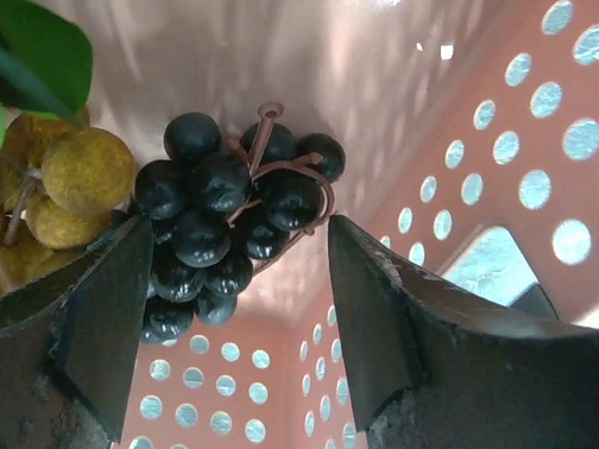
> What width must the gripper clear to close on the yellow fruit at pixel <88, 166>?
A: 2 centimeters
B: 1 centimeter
A
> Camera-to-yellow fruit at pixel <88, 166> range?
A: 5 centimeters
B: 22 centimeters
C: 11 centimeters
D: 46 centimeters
C
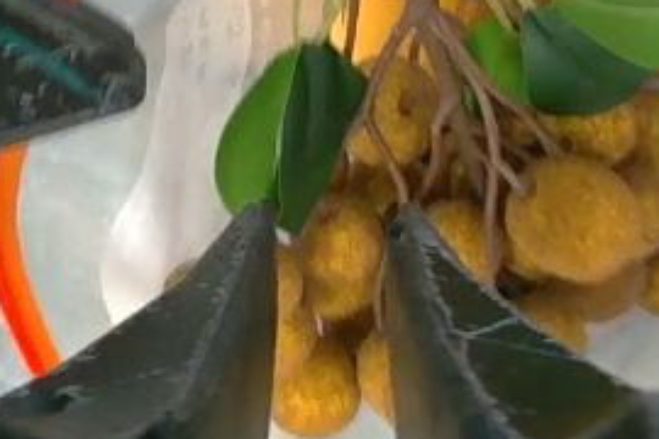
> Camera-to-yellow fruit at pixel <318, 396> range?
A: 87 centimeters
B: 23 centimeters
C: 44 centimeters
B
